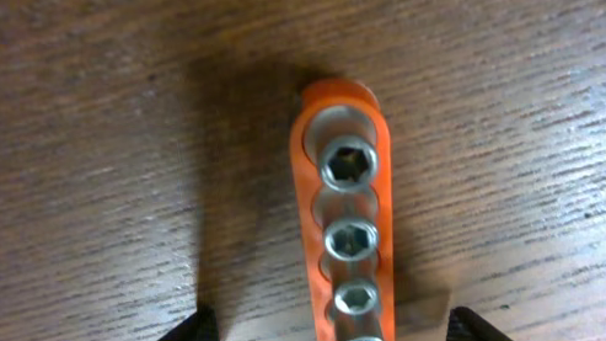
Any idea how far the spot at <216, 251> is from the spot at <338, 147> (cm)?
4.1
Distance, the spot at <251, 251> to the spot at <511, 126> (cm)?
5.9
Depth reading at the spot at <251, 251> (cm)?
8.7
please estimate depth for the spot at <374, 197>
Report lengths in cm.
7.0
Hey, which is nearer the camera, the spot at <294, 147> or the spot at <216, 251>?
spot at <294, 147>
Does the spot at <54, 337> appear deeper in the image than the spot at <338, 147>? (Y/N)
Y
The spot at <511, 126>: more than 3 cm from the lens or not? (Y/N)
Y
